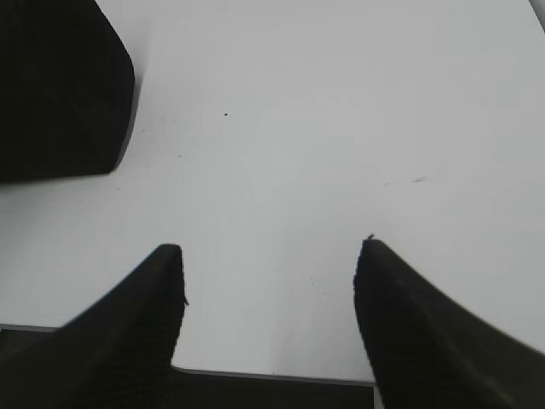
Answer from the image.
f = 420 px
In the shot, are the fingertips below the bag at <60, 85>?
Yes.
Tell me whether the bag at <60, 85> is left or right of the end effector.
left
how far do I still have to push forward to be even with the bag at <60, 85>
Roughly 25.8 cm.
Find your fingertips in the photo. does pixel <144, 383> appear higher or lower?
Lower.
